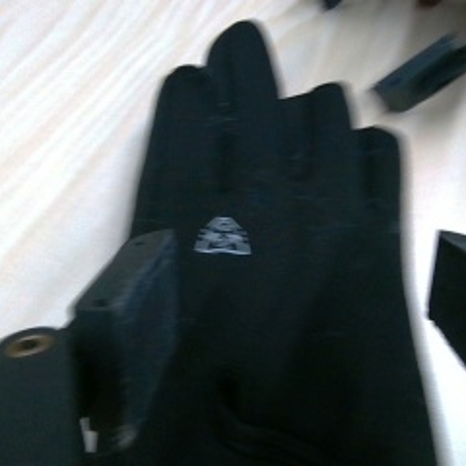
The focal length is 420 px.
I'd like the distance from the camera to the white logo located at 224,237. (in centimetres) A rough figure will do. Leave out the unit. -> 17
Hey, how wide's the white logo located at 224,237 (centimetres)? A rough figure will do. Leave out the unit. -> 2
